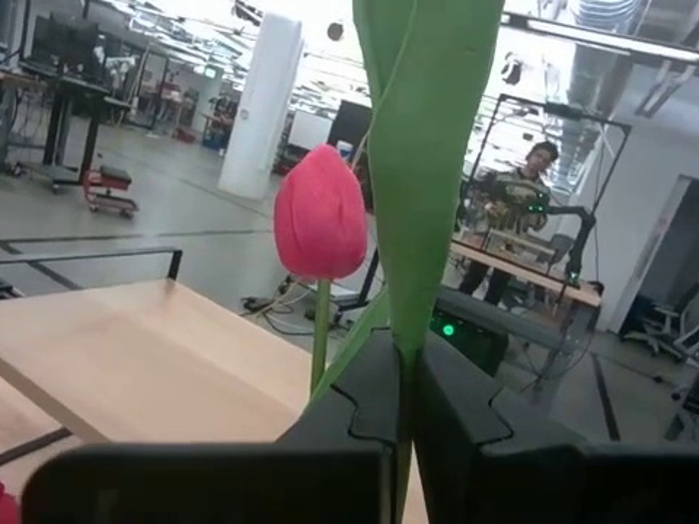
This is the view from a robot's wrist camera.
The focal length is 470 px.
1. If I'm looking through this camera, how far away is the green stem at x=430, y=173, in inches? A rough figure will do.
4
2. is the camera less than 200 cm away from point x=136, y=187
nope
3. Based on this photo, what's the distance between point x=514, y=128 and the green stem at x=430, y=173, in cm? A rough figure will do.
433
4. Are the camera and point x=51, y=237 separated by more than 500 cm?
nope
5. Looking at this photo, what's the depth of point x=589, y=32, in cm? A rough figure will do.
368
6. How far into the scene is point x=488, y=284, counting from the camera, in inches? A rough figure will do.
119
